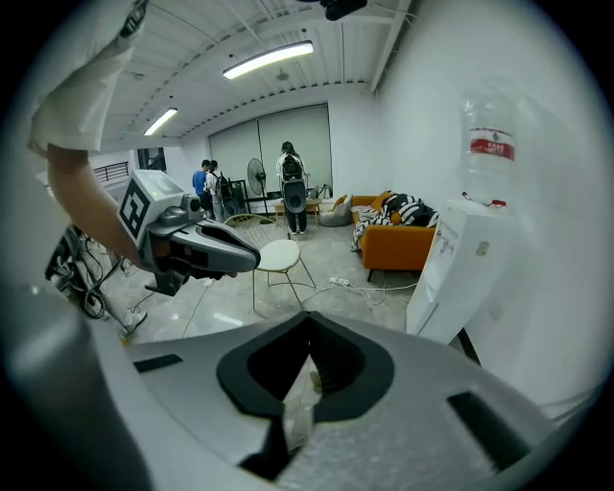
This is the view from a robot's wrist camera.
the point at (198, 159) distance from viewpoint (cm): 375
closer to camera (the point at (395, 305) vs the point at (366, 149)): point at (395, 305)
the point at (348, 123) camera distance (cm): 258
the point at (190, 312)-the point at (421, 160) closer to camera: point at (190, 312)
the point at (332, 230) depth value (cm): 267
